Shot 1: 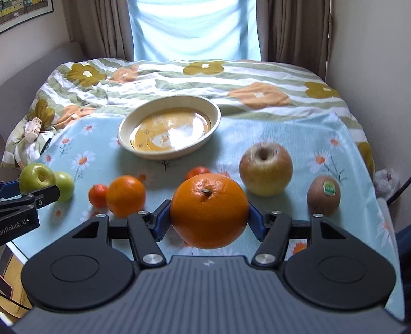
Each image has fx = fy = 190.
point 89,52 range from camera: 135.3 centimeters
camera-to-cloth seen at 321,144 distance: 32.9 centimeters
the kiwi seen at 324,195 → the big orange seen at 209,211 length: 18.0 centimeters
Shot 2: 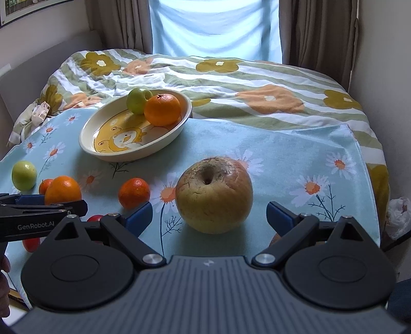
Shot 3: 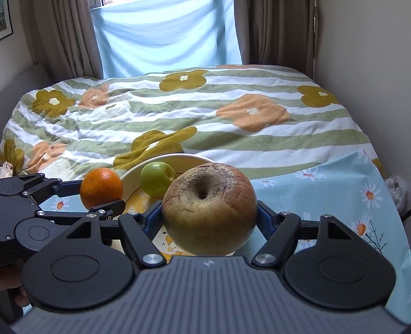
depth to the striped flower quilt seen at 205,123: 71.3 centimeters
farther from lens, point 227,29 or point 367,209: Point 227,29
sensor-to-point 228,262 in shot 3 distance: 5.6 centimeters
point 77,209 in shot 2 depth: 16.1 centimeters
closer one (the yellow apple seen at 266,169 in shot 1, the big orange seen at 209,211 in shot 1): The big orange
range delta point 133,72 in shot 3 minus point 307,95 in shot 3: 57.7 centimeters
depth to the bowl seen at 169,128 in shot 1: 38.0 centimeters
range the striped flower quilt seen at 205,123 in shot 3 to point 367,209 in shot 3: 59.8 centimeters
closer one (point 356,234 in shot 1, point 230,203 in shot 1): Point 230,203 in shot 1
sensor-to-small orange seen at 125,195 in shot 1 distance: 22.6 centimeters
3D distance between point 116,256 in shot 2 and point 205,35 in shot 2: 168.1 centimeters
